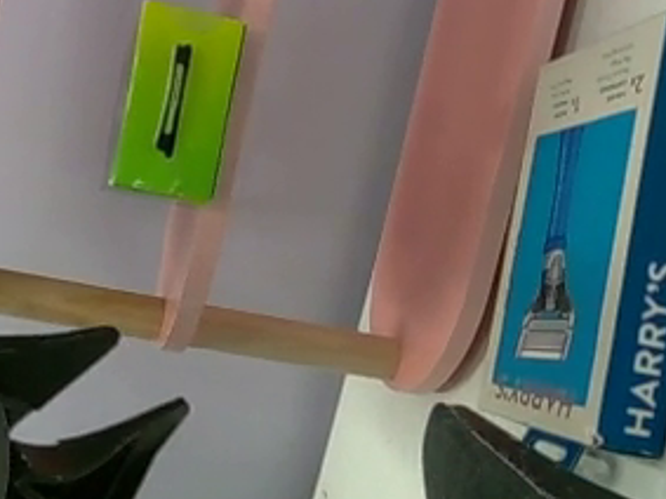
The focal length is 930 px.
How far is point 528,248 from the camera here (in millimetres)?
493

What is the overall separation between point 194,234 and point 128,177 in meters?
0.078

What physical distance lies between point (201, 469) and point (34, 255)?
260mm

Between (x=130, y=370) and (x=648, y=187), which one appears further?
(x=130, y=370)

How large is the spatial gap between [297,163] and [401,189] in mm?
156

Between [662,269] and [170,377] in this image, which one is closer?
[662,269]

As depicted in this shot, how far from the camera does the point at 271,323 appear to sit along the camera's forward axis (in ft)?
2.052

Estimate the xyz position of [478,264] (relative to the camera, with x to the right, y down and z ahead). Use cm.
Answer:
(8.5, 1.0, 56.7)

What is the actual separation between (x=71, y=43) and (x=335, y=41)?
230mm

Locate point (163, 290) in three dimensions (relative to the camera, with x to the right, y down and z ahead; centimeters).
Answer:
(-12.0, 2.9, 64.3)

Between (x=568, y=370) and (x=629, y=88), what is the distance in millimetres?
129

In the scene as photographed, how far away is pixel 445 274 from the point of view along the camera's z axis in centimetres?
60.4

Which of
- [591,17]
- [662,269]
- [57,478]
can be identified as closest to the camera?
[57,478]

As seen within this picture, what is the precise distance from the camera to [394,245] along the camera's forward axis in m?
0.708

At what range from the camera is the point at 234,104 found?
1.700 ft

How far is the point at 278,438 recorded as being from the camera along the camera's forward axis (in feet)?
2.915

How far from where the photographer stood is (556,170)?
482 mm

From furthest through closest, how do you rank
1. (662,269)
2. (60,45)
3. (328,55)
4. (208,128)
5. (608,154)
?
1. (328,55)
2. (60,45)
3. (208,128)
4. (608,154)
5. (662,269)

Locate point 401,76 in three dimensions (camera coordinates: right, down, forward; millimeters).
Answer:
(58, -154, 852)

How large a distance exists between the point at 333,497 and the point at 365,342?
9.02 inches

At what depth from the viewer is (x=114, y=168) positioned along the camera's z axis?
48.8 centimetres

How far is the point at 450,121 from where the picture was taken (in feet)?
2.128

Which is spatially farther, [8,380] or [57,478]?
[8,380]
